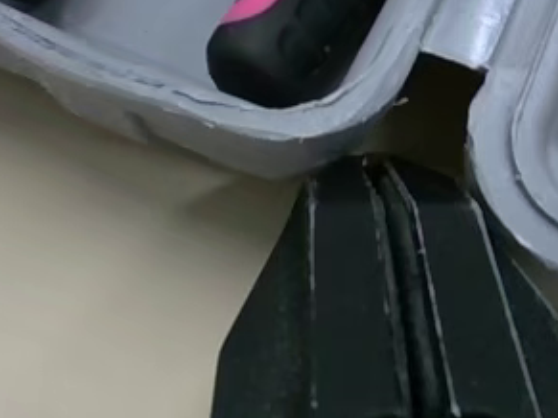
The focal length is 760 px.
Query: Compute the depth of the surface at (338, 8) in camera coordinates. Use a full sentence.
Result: In this image, the depth of the surface at (338, 8) is roughly 0.090 m.
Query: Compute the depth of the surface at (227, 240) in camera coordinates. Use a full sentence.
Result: In this image, the depth of the surface at (227, 240) is roughly 0.096 m.
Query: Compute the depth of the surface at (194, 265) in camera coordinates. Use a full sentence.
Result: In this image, the depth of the surface at (194, 265) is roughly 0.095 m.
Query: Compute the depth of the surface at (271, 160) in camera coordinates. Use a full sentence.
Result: In this image, the depth of the surface at (271, 160) is roughly 0.084 m.
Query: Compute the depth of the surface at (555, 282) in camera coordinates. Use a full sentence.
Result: In this image, the depth of the surface at (555, 282) is roughly 0.078 m.
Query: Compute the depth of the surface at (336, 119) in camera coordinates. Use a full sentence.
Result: In this image, the depth of the surface at (336, 119) is roughly 0.079 m.
